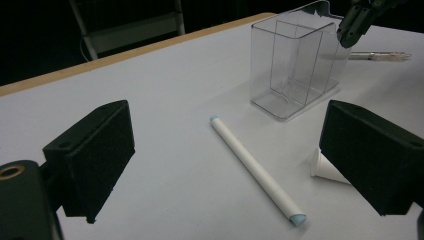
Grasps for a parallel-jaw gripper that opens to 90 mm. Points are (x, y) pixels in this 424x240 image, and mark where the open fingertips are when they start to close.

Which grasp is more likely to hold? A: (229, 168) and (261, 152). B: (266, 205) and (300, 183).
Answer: A

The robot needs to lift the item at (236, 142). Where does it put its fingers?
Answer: [[232, 167], [260, 155]]

